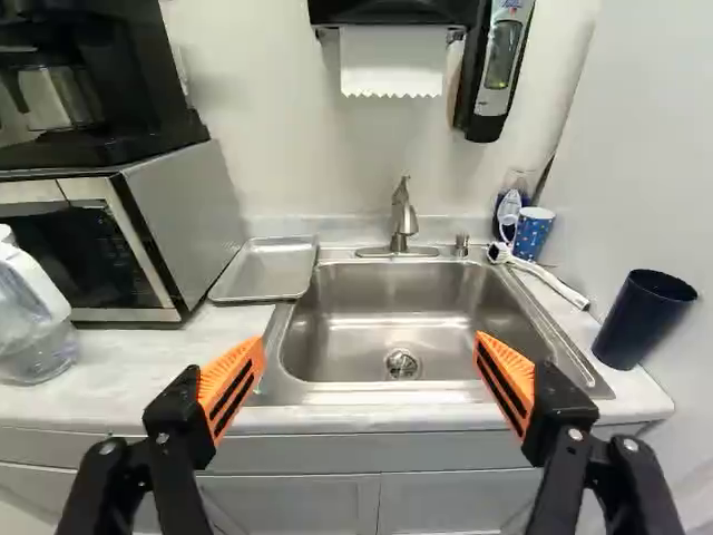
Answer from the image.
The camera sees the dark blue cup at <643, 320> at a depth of 16.2 inches.
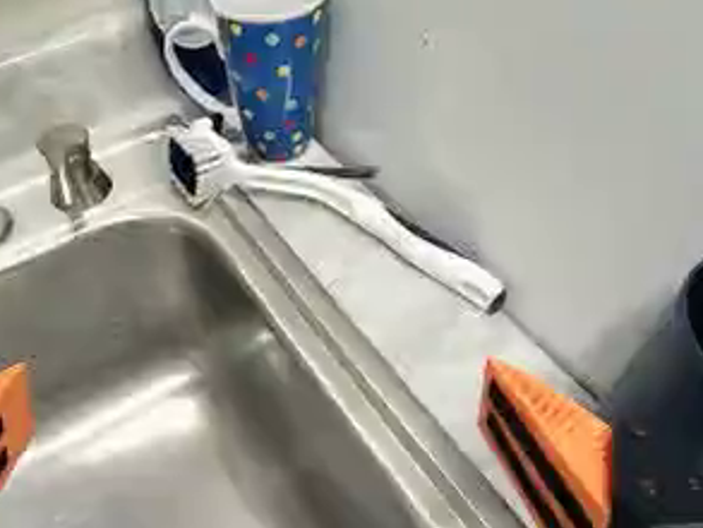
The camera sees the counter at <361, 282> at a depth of 17.0 inches.
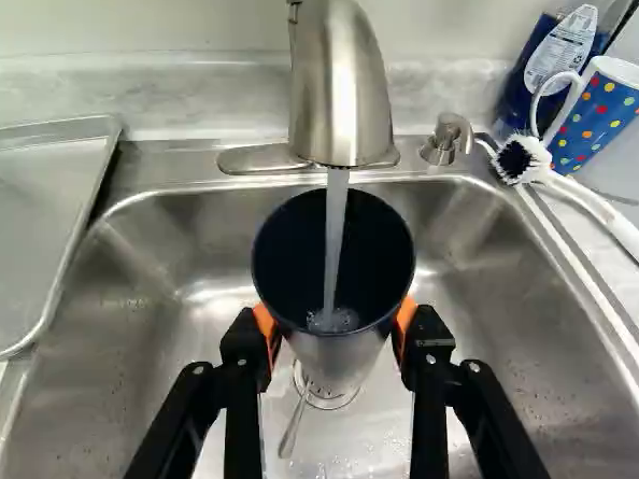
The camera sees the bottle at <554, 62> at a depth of 12.9 inches.
